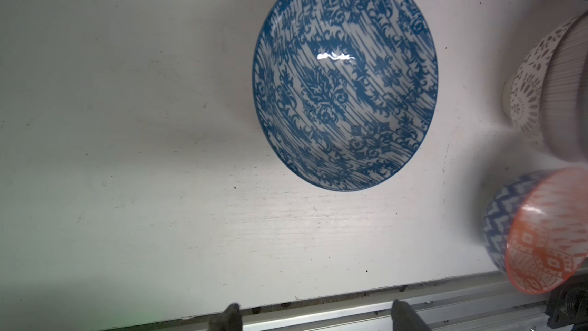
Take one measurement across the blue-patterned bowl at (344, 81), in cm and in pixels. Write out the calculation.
Physical size ≈ 11.7 cm
Opposite edges: (252, 84), (438, 84)
Size in the image = 438 - 252 = 186 px
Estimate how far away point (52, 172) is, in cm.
15.7
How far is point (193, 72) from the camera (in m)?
0.17
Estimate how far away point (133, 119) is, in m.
0.16
